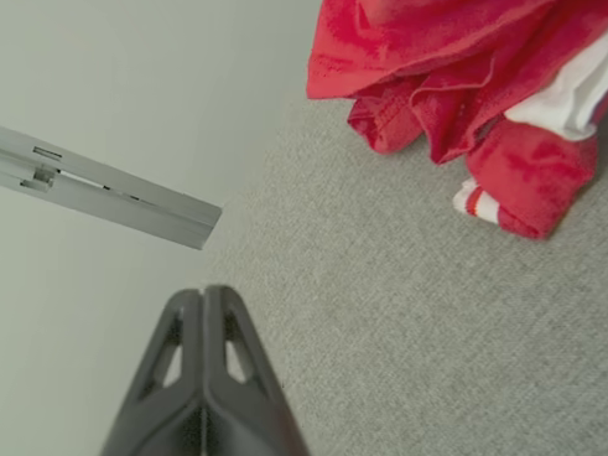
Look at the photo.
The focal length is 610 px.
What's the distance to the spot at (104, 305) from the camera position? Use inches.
34.4
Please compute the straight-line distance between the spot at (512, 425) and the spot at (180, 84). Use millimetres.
637
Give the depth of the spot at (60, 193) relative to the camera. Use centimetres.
77.5
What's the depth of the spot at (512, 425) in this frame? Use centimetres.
18.8
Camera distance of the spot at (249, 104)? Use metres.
0.780
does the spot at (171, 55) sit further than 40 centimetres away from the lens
Yes
